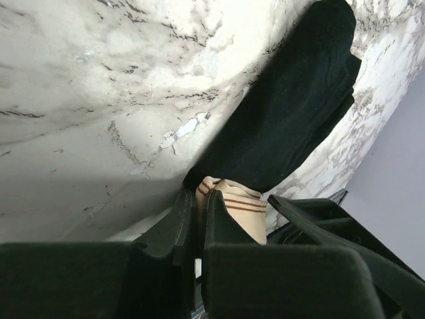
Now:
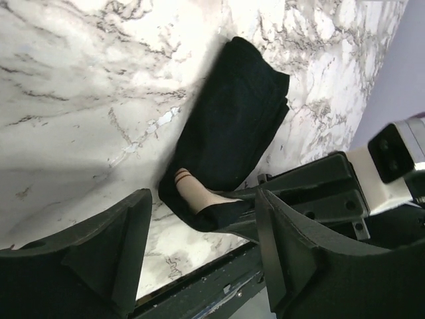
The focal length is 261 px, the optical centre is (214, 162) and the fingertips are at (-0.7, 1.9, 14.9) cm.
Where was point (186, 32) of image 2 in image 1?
[231, 7]
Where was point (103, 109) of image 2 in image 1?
[100, 125]
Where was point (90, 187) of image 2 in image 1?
[80, 221]
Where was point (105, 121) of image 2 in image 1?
[103, 139]
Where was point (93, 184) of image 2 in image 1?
[84, 217]
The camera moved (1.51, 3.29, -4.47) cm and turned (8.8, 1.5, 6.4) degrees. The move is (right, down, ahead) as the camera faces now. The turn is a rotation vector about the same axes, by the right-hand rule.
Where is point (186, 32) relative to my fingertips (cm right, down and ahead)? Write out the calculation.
Same point in image 1: (231, 7)
Lens distortion: small
Corrected for the turn = (231, 7) rotated by (-8.8, -1.5, -6.4) degrees = (209, 57)
Shift in y = 57 - 32 = 25 px
Pixels from centre = 57 - 162 = -105 px
Depth = (focal length * move down - pixels from centre * move ahead) / shift = (261 * 3.29 - (-105) * (-4.47)) / 25 = (858.69 - 469.35) / 25 = 389.34 / 25 = 15.6 cm
Right of the camera = (x - centre x) * depth / focal length = (186 - 214) * 15.6 / 261 = -1.7 cm
Down from the camera = (y - centre y) * depth / focal length = (32 - 162) * 15.6 / 261 = -7.8 cm
Offset = (right, down, depth) - fingertips = (-1.7, -7.8, 15.6) - (-0.7, 1.9, 14.9) = (-1.0, -9.7, 0.7) cm
Would closing now pinch that exact spot? no
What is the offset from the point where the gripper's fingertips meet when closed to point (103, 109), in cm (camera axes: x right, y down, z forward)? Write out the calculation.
Same point in image 1: (100, 125)
Lens distortion: small
Corrected for the turn = (100, 125) rotated by (-8.8, -1.5, -6.4) degrees = (91, 178)
Shift in y = 178 - 109 = 69 px
Pixels from centre = 178 - 162 = 16 px
Depth = (focal length * move down - pixels from centre * move ahead) / shift = (261 * 3.29 - 16 * (-4.47)) / 69 = (858.69 - (-71.52)) / 69 = 930.21 / 69 = 13.5 cm
Right of the camera = (x - centre x) * depth / focal length = (103 - 214) * 13.5 / 261 = -5.7 cm
Down from the camera = (y - centre y) * depth / focal length = (109 - 162) * 13.5 / 261 = -2.7 cm
Offset = (right, down, depth) - fingertips = (-5.7, -2.7, 13.5) - (-0.7, 1.9, 14.9) = (-5.0, -4.6, -1.4) cm
Would closing now pinch that exact spot? no
